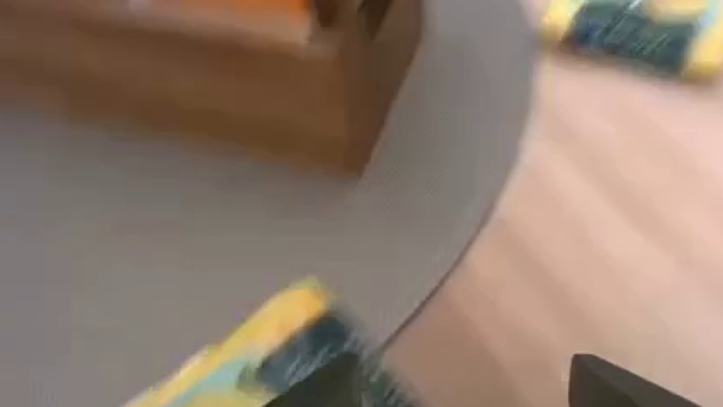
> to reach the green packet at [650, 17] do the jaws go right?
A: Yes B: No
A: Yes
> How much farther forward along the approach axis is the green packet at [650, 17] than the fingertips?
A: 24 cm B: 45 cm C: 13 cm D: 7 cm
C: 13 cm
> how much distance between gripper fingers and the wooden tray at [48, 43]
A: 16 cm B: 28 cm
A: 16 cm
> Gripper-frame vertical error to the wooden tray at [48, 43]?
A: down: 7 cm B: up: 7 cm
B: up: 7 cm
